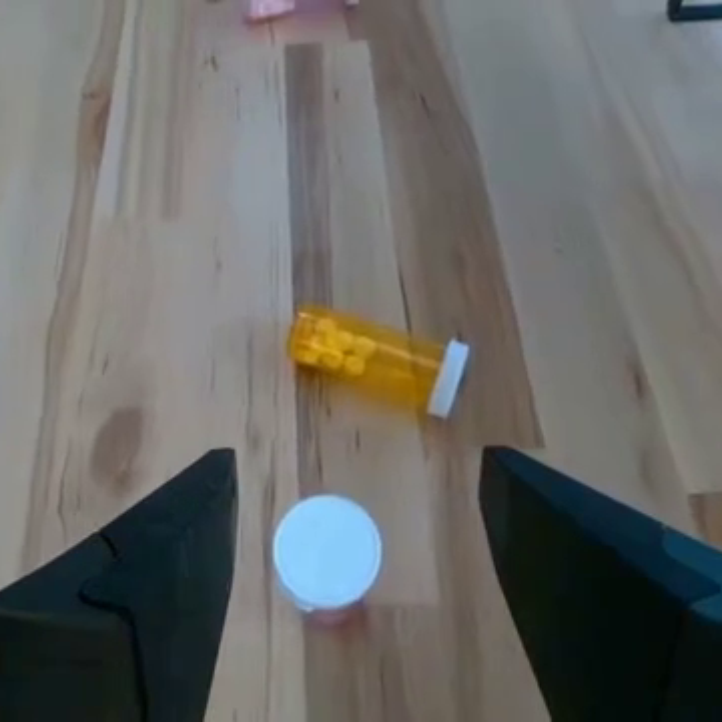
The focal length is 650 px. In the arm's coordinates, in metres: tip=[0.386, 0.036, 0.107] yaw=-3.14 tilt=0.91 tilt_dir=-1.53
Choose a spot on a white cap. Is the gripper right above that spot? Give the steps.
White cap: pixel (327, 548)
Where the gripper would land: (364, 557)
Offset right in the image ≈ -0.009 m
Offset up in the image ≈ 0.002 m
Image right, in the arm's axes = (cos(yaw), sin(yaw)) = (cos(-3.14), sin(-3.14)) = (-1.000, -0.002)
Image up, in the arm's axes = (-sin(yaw), cos(yaw)) = (0.002, -1.000)
Move = offset right · image right + offset up · image up = -0.009 · (-1.000, -0.002) + 0.002 · (0.002, -1.000) = (0.009, -0.002) m
New position = tip + move = (0.386, 0.036) + (0.009, -0.002) = (0.395, 0.034) m
Length of the move = √(0.009² + (-0.002)²) = 0.009 m
Lined up (within 0.02 m)? 0.009 < 0.02, so yes
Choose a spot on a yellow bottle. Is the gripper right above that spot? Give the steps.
Yellow bottle: pixel (408, 370)
Where the gripper would land: (364, 557)
Offset right in the image ≈ 0.019 m
Offset up in the image ≈ 0.077 m
Image right, in the arm's axes = (cos(yaw), sin(yaw)) = (cos(-3.14), sin(-3.14)) = (-1.000, -0.002)
Image up, in the arm's axes = (-sin(yaw), cos(yaw)) = (0.002, -1.000)
Move = offset right · image right + offset up · image up = 0.019 · (-1.000, -0.002) + 0.077 · (0.002, -1.000) = (-0.019, -0.077) m
New position = tip + move = (0.386, 0.036) + (-0.019, -0.077) = (0.367, -0.041) m
Length of the move = √((-0.019)² + (-0.077)²) = 0.079 m
Lined up (within 0.02 m)? 0.079 ≥ 0.02, so no
